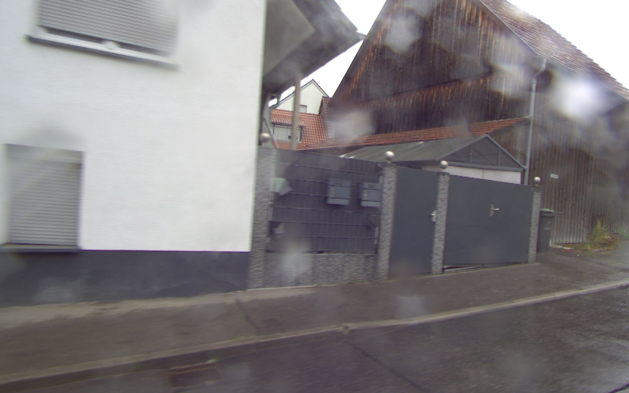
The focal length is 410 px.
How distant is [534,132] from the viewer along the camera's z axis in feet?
37.6

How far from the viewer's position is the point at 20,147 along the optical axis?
4723mm

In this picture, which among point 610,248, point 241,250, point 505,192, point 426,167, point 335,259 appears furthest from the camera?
point 610,248

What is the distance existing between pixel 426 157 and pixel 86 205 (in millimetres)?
5481

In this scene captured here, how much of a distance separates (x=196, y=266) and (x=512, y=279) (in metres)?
5.38

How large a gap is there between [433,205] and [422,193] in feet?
1.32

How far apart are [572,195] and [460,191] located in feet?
24.8

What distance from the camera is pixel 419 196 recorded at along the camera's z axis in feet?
23.5

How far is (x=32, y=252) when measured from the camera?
15.5 feet

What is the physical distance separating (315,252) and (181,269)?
1.95 metres

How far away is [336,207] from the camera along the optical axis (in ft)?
20.7

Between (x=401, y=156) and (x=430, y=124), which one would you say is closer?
(x=401, y=156)

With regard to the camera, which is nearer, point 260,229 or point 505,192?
point 260,229

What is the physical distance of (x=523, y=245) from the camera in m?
8.60

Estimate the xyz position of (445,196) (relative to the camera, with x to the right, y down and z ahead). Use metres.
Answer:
(2.42, -0.01, 7.47)

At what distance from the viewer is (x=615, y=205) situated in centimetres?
1490

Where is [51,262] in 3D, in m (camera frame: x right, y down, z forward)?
(-2.99, 0.72, 4.77)

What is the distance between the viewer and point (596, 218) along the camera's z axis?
549 inches

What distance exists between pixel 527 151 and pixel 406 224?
6413mm

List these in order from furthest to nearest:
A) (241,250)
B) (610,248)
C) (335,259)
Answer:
1. (610,248)
2. (335,259)
3. (241,250)

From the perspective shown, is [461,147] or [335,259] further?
[461,147]

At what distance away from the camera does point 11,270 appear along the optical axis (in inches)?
181

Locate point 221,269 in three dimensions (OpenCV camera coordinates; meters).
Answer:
(-1.23, 0.92, 5.43)
